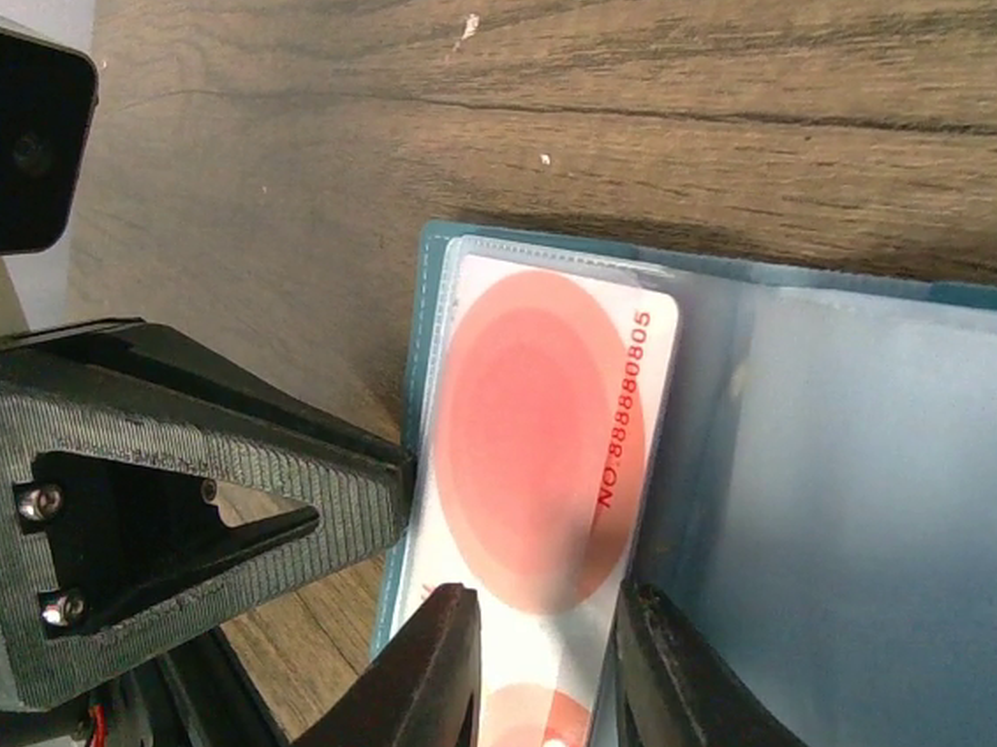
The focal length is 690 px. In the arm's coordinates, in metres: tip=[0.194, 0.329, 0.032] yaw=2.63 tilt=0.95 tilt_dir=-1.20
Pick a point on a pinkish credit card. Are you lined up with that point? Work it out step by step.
Pinkish credit card: at (553, 369)
Spot straight below the gripper: (585, 618)
Offset right in the picture ≈ -0.004 m
Offset up in the picture ≈ 0.037 m
Picture right, in the arm's axes = (cos(yaw), sin(yaw)) = (cos(2.63), sin(2.63)) = (-0.872, 0.490)
Picture up, in the arm's axes = (-sin(yaw), cos(yaw)) = (-0.490, -0.872)
Move = offset right × picture right + offset up × picture up = -0.004 × (-0.872, 0.490) + 0.037 × (-0.490, -0.872) = (-0.015, -0.034) m
New position = tip + move = (0.194, 0.329) + (-0.015, -0.034) = (0.179, 0.295) m
Distance to move = √((-0.015)² + (-0.034)²) = 0.037 m
Lined up (within 0.02 m)? 0.037 ≥ 0.02, so no
